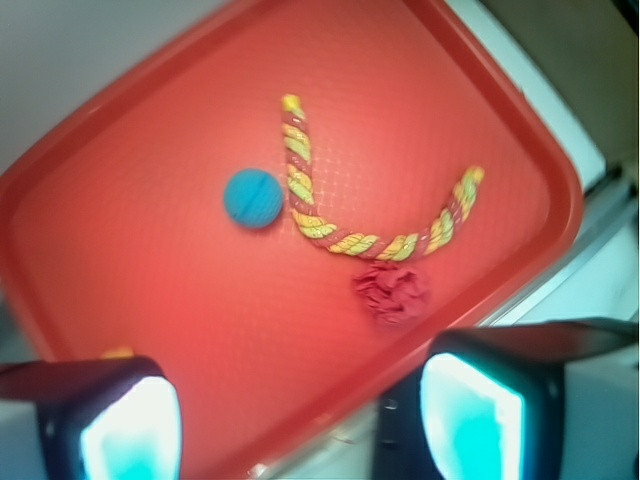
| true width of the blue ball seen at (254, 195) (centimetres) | 3.8 |
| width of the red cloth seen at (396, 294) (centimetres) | 3.9 |
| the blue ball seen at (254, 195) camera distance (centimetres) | 20.9 |
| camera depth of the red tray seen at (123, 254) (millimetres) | 241 |
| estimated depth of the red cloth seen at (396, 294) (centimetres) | 20.7 |
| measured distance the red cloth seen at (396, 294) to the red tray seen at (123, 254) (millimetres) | 197 |
